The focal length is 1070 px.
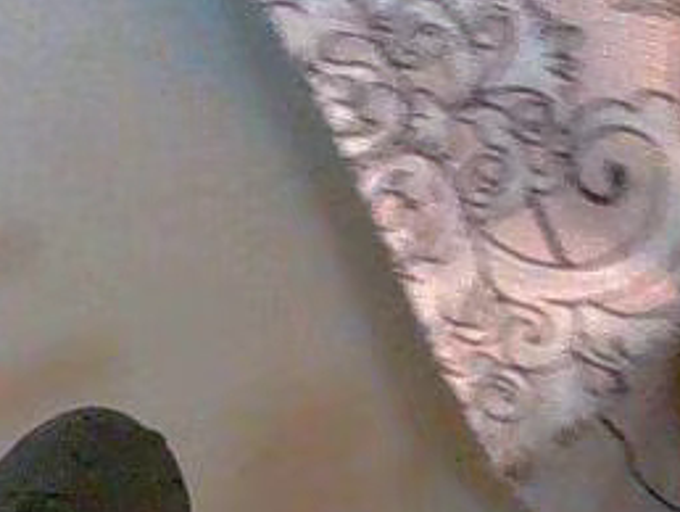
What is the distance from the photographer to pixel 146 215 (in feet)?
1.730

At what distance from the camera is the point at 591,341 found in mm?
320

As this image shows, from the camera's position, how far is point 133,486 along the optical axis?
9.4 centimetres

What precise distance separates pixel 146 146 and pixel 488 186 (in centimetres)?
22.8

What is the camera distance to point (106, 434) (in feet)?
0.317

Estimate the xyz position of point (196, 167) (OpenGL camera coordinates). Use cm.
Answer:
(-6.5, 3.9, -51.9)

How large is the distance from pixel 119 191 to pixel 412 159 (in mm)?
218

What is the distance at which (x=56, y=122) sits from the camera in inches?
19.67

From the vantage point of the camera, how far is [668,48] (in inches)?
11.45

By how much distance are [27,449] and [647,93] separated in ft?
0.786

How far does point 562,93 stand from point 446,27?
1.54 inches

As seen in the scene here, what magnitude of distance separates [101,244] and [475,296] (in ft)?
0.822

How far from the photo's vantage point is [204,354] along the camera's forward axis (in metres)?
0.572

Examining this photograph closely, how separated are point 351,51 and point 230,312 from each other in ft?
0.805

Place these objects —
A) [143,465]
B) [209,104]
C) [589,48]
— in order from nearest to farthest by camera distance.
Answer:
[143,465] → [589,48] → [209,104]

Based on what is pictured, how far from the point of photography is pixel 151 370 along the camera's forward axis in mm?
571

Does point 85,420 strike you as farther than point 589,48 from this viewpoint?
No

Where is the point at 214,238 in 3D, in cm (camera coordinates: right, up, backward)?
(-6.0, 0.7, -53.9)

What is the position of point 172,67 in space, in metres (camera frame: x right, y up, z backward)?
(-0.072, 0.081, -0.494)

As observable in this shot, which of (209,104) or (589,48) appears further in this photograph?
(209,104)

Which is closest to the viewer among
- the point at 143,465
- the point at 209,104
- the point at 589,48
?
the point at 143,465

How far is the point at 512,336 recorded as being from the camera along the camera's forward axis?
0.330 metres
